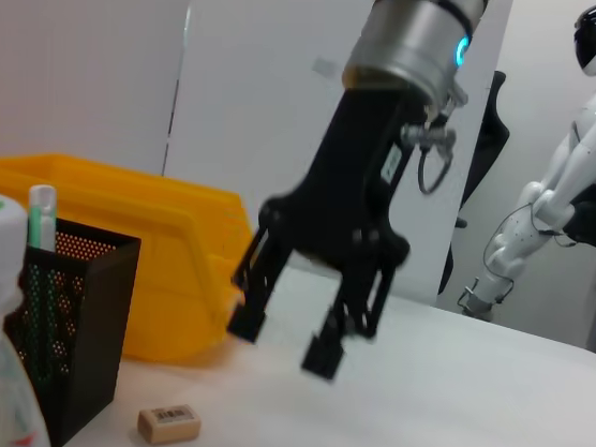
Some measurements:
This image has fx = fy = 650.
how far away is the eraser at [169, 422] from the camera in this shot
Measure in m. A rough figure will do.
0.38 metres.
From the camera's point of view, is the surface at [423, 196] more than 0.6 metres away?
Yes.
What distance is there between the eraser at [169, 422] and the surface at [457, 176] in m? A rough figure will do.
0.53 metres.
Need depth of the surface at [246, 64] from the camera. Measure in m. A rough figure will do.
0.85 metres.
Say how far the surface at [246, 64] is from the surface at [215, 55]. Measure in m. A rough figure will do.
0.04 metres.
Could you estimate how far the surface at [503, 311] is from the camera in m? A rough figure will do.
2.45 metres.
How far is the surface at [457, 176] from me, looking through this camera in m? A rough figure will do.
0.81 metres.
